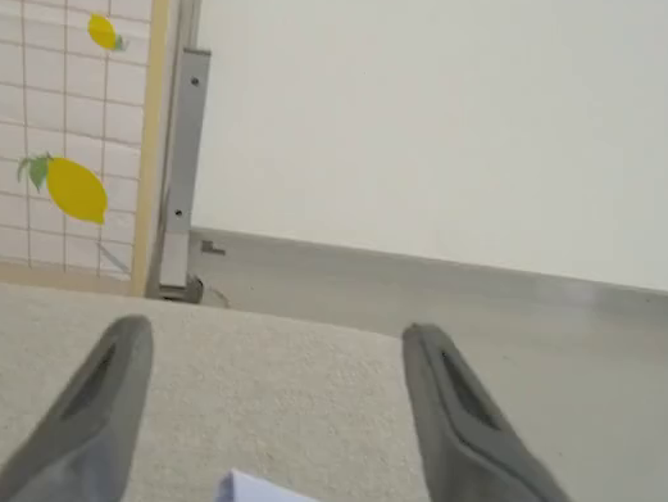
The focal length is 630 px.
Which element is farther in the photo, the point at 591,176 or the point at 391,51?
the point at 591,176

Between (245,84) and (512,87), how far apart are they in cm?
37.6

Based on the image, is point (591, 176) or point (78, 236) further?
point (591, 176)

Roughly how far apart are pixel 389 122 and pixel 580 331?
1.642 feet

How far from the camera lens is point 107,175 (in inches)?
28.95

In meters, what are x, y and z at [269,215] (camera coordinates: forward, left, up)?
(0.991, 0.102, 0.056)

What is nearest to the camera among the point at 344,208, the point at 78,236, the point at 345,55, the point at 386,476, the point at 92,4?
the point at 386,476

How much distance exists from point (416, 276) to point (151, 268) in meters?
0.48

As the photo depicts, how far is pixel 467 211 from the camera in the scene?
102.9 cm

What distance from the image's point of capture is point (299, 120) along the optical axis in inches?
36.31

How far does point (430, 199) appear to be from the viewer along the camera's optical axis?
1.01 m

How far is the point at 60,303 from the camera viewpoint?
13.65 inches

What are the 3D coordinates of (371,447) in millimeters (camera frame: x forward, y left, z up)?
(322, -18, -99)

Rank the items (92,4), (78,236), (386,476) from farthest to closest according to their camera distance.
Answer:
(78,236), (92,4), (386,476)

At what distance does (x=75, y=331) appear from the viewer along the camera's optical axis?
0.33 metres

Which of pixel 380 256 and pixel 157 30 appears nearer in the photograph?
pixel 157 30

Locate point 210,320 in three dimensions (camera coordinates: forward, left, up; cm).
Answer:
(37.6, 7.5, -4.2)

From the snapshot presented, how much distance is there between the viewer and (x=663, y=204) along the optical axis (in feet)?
3.50

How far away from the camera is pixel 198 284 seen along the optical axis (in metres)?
0.95

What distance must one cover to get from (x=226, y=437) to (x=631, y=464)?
732 mm

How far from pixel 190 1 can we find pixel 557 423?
28.72 inches

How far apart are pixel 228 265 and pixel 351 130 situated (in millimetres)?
303

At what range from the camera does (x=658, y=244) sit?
110.5cm
